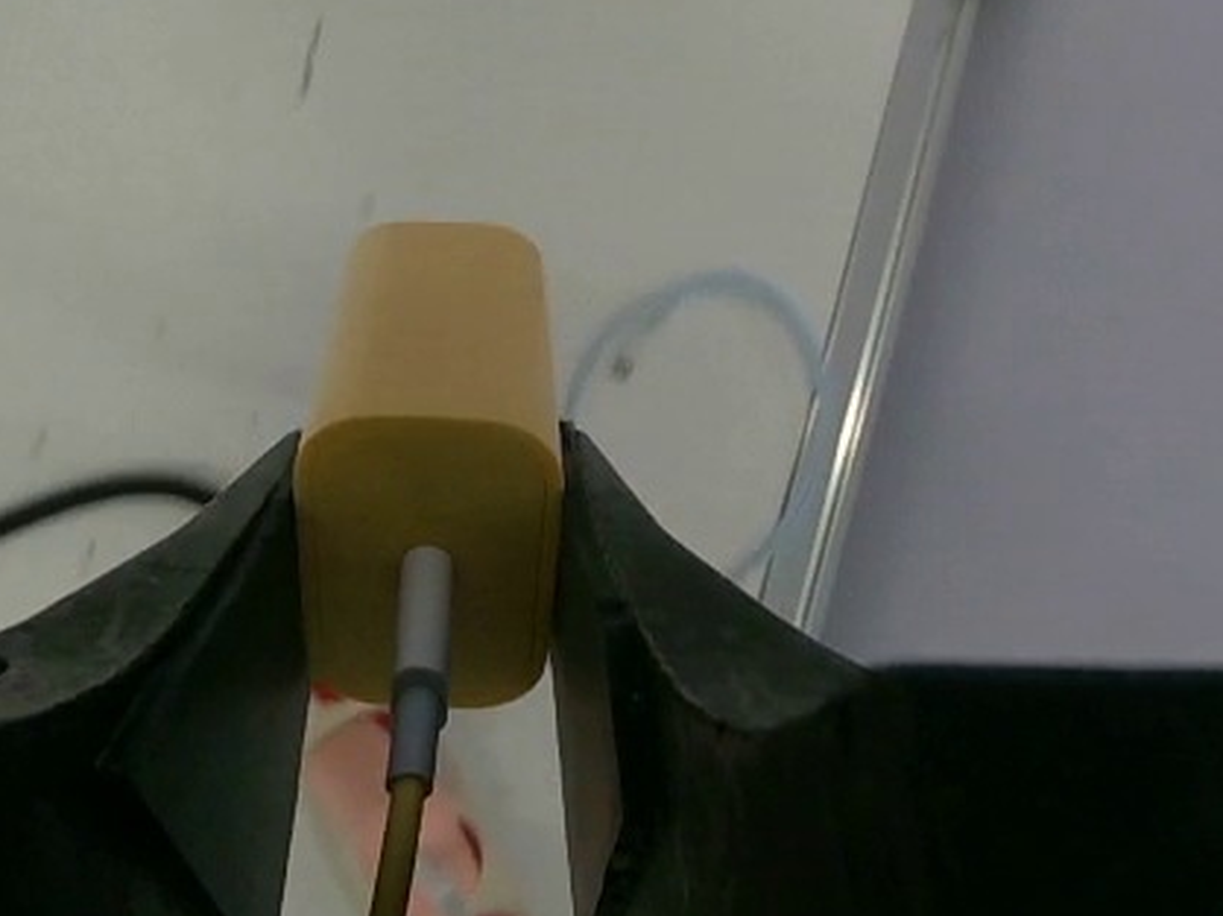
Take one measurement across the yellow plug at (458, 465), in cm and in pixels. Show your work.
Physical span ≈ 2.6 cm
Endpoints: (296, 465), (560, 465)
Span in the image = 560 - 296 = 264 px
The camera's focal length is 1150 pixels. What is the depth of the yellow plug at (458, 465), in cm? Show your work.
Distance = focal length · physical span / span in the image = 1150 · 2.6 / 264 = 11.3 cm
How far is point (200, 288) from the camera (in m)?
0.338
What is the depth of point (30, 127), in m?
0.309
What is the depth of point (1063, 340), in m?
0.470
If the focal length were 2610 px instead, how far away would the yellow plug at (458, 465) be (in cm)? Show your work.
Distance = focal length · physical span / span in the image = 2610 · 2.6 / 264 = 25.7 cm
